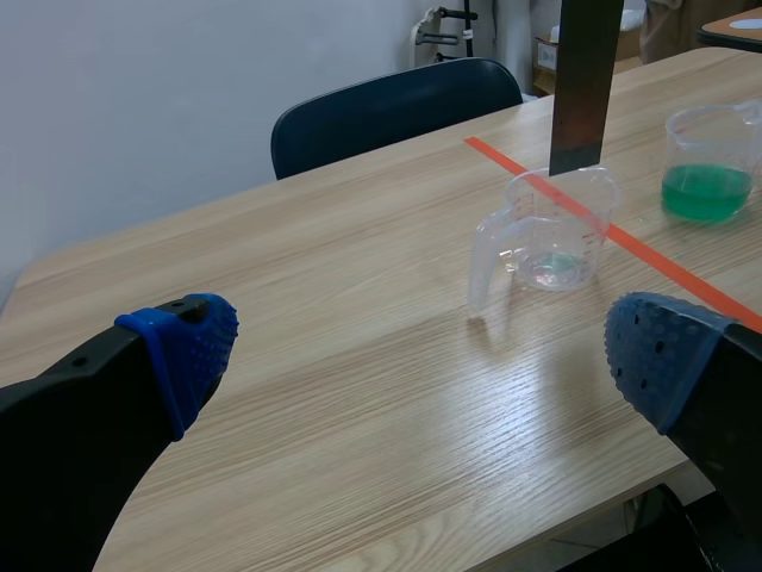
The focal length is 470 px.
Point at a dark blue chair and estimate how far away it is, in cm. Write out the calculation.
Position in the image: (393, 109)
Endpoints: (270, 147), (509, 72)
Size in the image = sqrt((509 - 270)^2 + (147 - 72)^2) = 250 px
Real size ≈ 42.2 cm
Distance = focal length * real size / size in the image = 470 * 42.2 / 250 = 79.3 cm
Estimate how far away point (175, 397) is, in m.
0.094
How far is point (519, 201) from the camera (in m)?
0.438
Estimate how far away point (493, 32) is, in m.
2.406
